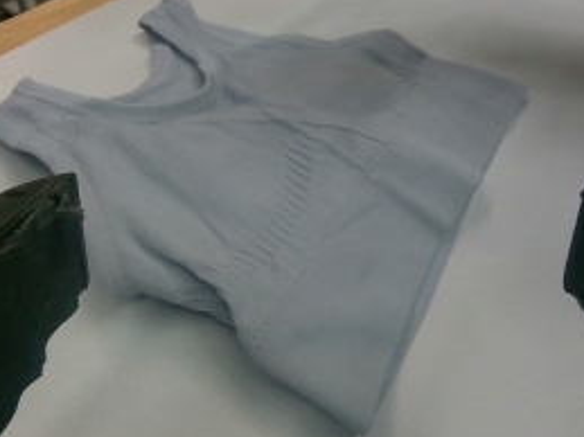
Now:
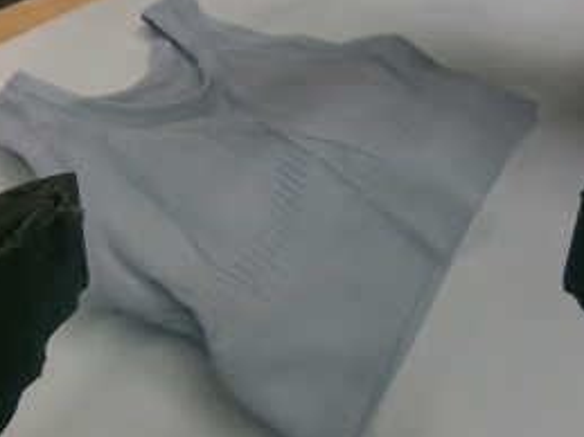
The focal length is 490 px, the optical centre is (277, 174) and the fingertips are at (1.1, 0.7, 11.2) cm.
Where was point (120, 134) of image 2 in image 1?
[131, 130]
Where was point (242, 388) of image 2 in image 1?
[269, 357]
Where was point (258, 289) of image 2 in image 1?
[276, 266]
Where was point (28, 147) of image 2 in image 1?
[41, 146]
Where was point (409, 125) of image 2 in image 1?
[406, 111]
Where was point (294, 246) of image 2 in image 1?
[307, 226]
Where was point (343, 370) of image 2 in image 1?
[363, 336]
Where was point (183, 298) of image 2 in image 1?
[206, 276]
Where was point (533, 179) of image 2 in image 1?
[529, 156]
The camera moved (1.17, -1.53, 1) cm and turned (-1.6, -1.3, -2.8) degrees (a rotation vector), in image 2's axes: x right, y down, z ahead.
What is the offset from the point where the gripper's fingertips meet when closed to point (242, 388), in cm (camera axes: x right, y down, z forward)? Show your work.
Match in image 1: (269, 357)
Lens distortion: small
Corrected for the turn = (269, 357) rotated by (1.6, 1.3, 2.8) degrees = (272, 341)
Parallax in y = 341 − 388 = -47 px
Pixels from centre = 341 − 174 = 167 px
Depth = (focal length × move down − pixels from centre × move ahead) / parallax = (490 × (-1.53) − 167 × 1) / (-47) = (-749.7 − 167) / (-47) = -916.7 / (-47) = 19.5 cm
Right of the camera = (x − centre x) × depth / focal length = (242 − 277) × 19.5 / 490 = -1.4 cm
Down from the camera = (y − centre y) × depth / focal length = (388 − 174) × 19.5 / 490 = 8.5 cm
From the fingertips = (right, down, depth) − fingertips = (-1.4, 8.5, 19.5) − (1.1, 0.7, 11.2) = (-2.5, 7.8, 8.3) cm
Between the fingers? no
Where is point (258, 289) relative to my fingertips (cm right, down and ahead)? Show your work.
Match in image 1: (276, 266)
Lens distortion: small
Corrected for the turn = (276, 266) rotated by (1.6, 1.3, 2.8) degrees = (283, 252)
Parallax in y = 252 − 289 = -37 px
Pixels from centre = 252 − 174 = 78 px
Depth = (focal length × move down − pixels from centre × move ahead) / parallax = (490 × (-1.53) − 78 × 1) / (-37) = (-749.7 − 78) / (-37) = -827.7 / (-37) = 22.4 cm
Right of the camera = (x − centre x) × depth / focal length = (258 − 277) × 22.4 / 490 = -0.9 cm
Down from the camera = (y − centre y) × depth / focal length = (289 − 174) × 22.4 / 490 = 5.3 cm
From the fingertips = (right, down, depth) − fingertips = (-0.9, 5.3, 22.4) − (1.1, 0.7, 11.2) = (-2.0, 4.6, 11.2) cm
Between the fingers? no
